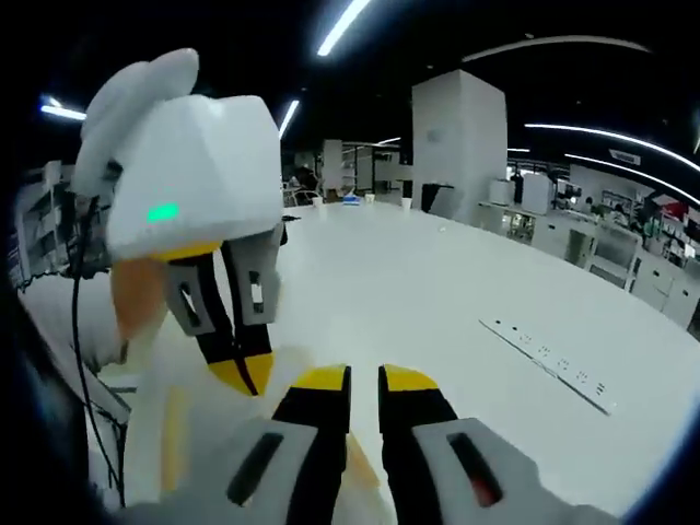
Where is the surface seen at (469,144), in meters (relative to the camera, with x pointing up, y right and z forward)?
(1.512, 1.330, 2.373)

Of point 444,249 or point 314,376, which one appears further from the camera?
point 444,249

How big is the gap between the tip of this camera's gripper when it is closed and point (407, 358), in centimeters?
18.5

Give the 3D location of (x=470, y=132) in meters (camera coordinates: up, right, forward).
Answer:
(1.676, 1.355, 2.323)

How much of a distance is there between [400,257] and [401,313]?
28.0 centimetres

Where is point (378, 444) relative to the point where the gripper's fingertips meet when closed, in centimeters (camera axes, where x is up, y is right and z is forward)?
(-11.8, 0.4, 4.8)

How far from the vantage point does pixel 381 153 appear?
564.0cm

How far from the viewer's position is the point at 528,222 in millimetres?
2929

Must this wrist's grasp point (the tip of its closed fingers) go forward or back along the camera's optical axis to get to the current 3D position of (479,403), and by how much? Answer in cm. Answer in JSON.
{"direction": "forward", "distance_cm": 8.1}

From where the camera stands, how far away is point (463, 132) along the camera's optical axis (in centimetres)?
231.2

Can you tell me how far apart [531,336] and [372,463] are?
318mm

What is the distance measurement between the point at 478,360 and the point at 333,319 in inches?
9.42

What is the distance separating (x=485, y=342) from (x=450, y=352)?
6.5 cm

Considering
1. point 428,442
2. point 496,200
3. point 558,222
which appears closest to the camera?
point 428,442

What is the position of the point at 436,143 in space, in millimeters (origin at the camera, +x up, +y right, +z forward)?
(1693, 1023, 2762)

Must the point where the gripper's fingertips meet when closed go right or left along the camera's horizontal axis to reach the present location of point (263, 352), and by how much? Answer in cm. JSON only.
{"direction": "left", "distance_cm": 7.9}

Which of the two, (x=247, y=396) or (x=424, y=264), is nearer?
(x=247, y=396)

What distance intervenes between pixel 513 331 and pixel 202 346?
0.418 meters

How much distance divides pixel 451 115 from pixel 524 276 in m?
2.810

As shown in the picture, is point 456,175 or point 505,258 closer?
point 505,258

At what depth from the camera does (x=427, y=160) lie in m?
3.035

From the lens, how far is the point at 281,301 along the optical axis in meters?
0.432

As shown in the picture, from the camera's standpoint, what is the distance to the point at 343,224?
1064 millimetres

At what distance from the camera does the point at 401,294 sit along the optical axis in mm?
456

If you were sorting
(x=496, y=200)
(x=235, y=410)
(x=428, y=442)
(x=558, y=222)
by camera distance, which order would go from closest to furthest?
(x=428, y=442)
(x=235, y=410)
(x=558, y=222)
(x=496, y=200)

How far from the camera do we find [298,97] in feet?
10.767

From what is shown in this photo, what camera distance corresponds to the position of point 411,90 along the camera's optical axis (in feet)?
9.827
